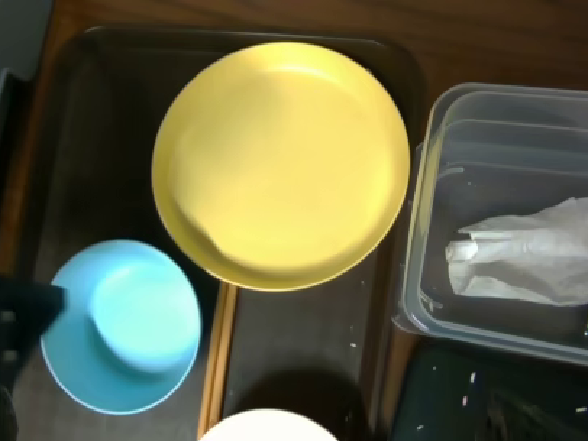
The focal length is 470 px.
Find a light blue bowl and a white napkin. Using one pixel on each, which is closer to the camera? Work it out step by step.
Light blue bowl: pixel (120, 340), depth ≈ 36.9 cm
White napkin: pixel (549, 258), depth ≈ 29.9 cm
Comparison: 29.9 < 36.9
Answer: white napkin
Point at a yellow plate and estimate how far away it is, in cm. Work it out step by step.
Location: (281, 159)
Opposite edges: (152, 166), (409, 166)
Size in the image = 409 − 152 = 257 px
Real size ≈ 18.8 cm
Distance from the camera = focal length × real size / size in the image = 470 × 18.8 / 257 = 34.4 cm
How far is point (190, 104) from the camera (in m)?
0.36
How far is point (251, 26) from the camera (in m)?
0.38
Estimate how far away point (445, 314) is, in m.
0.32
